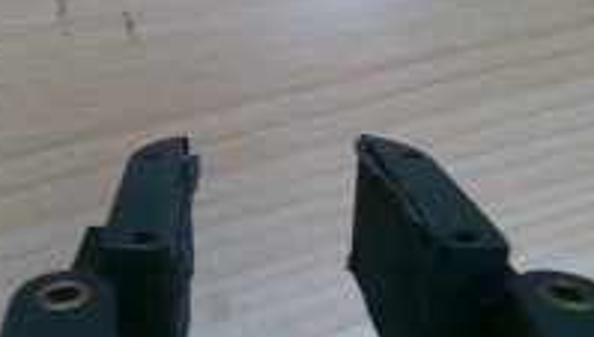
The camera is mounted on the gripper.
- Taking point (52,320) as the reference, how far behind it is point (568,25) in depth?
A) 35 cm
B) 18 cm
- B
